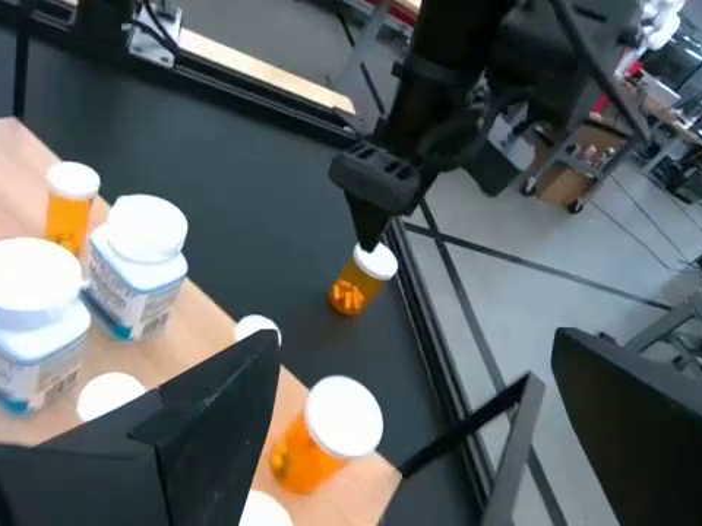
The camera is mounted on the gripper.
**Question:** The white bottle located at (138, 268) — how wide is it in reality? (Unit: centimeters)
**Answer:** Best guess: 5.2 centimeters.

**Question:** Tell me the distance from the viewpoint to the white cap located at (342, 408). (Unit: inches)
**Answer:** I'd estimate 10.1 inches.

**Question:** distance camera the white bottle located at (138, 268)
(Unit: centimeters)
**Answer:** About 25.3 centimeters from the camera.

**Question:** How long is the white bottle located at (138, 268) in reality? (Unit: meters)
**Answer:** It's about 0.088 meters long.

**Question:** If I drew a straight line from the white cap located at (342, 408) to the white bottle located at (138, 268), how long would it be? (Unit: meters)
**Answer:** The distance is about 0.134 meters.

